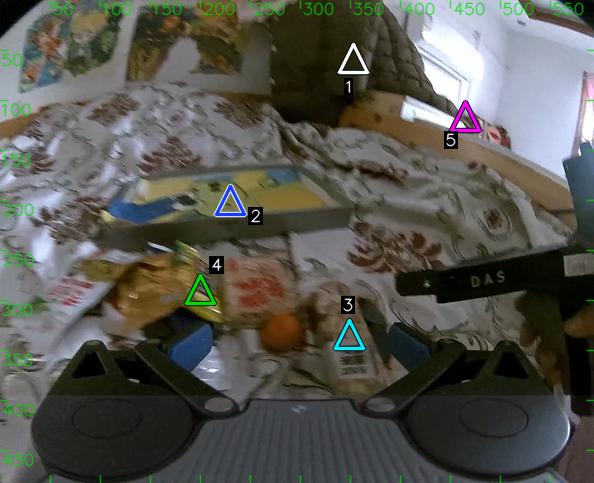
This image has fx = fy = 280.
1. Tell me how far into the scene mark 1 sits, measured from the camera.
26.7 inches
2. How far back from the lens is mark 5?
71.5 inches
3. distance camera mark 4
9.5 inches
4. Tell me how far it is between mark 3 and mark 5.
96.9 inches
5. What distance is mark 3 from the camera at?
8.4 inches
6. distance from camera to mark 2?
18.4 inches
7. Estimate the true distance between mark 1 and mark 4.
32.2 inches
